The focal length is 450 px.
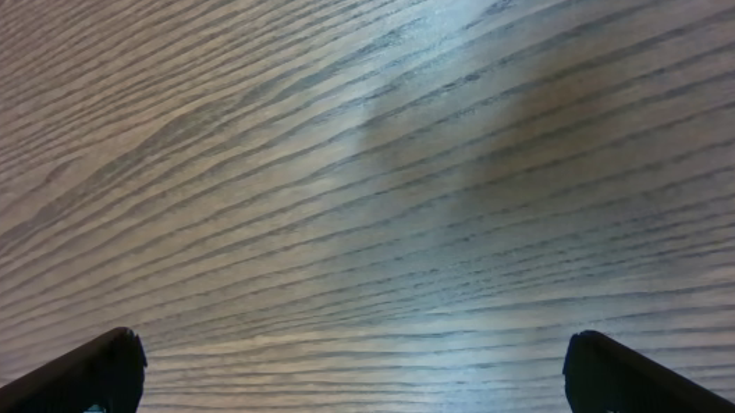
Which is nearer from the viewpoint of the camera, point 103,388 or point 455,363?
point 103,388

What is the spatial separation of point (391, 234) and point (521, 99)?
7.6cm

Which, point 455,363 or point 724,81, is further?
point 455,363

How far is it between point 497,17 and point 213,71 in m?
0.120

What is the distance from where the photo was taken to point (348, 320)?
22.0 centimetres

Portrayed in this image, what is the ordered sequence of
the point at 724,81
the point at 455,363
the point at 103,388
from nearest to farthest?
the point at 103,388 → the point at 724,81 → the point at 455,363

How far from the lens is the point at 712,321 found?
0.577 feet

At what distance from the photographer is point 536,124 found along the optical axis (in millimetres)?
168

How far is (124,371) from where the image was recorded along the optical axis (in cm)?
8.8

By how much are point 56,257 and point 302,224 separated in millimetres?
165

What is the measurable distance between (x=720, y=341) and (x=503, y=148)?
11.1cm

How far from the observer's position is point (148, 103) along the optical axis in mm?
209

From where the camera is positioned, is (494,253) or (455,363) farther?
(455,363)

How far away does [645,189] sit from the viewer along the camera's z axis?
0.166 meters

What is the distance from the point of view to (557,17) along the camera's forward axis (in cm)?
15.4

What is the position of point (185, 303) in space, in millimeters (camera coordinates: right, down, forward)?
(-99, 53, 246)

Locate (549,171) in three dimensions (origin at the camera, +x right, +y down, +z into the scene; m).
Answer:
(0.069, -0.013, 0.173)

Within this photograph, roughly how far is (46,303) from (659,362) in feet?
1.088

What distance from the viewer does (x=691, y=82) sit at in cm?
15.1

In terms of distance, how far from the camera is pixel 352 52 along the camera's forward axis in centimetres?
17.6

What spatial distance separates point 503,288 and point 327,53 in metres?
0.122

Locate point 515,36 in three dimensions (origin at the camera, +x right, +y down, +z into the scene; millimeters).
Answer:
(53, -61, 160)

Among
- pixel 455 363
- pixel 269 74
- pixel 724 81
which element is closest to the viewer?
pixel 724 81
